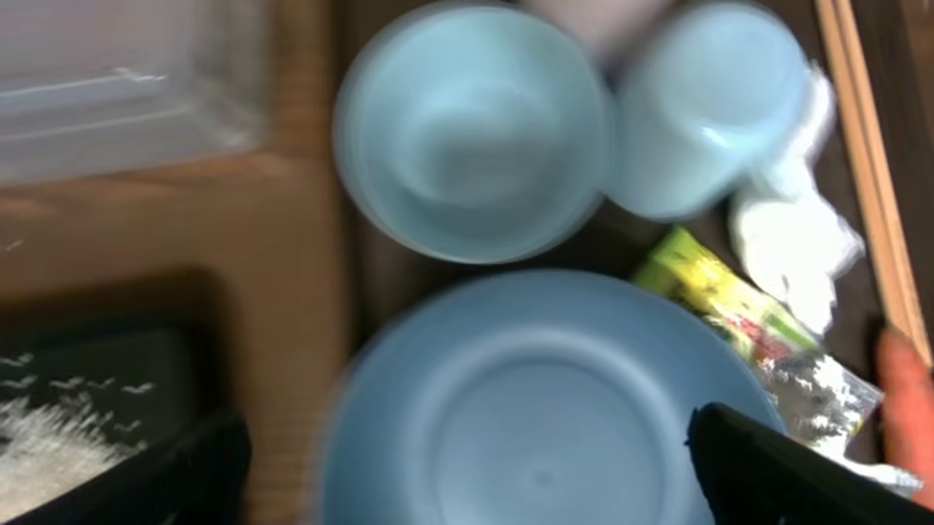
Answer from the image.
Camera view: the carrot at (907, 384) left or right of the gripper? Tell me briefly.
Right, judging by the image.
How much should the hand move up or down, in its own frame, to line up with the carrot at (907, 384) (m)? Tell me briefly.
Move the gripper 0.074 metres down.
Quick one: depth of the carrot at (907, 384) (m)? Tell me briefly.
The camera is 0.218 metres from the carrot at (907, 384).
